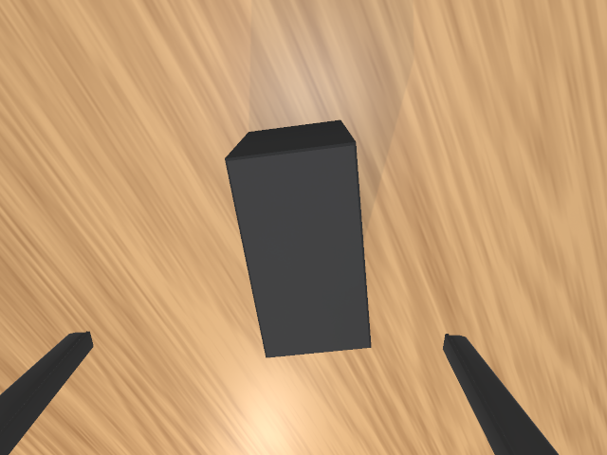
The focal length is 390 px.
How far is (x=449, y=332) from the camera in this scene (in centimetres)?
24.3

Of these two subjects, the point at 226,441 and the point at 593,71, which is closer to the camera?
the point at 593,71

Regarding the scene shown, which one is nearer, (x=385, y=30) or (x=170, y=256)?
(x=385, y=30)

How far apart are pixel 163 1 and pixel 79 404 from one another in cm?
26.0

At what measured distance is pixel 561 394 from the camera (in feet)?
0.859

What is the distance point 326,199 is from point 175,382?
0.189m

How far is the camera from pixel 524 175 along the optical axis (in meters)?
0.204

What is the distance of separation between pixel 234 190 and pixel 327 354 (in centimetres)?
15.1

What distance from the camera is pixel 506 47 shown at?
181 mm

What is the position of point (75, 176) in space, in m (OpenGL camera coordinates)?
(-0.121, 0.027, -0.205)

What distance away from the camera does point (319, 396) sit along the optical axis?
0.865 ft

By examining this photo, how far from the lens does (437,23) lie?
0.581 feet

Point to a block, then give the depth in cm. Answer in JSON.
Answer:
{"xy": [303, 237], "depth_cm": 14.8}

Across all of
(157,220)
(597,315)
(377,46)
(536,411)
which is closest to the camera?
(377,46)

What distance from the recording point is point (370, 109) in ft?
0.629

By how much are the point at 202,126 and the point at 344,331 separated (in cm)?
12.1

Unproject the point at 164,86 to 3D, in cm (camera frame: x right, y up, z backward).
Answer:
(-6.8, 6.9, -18.8)

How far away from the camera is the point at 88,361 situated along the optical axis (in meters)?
0.253
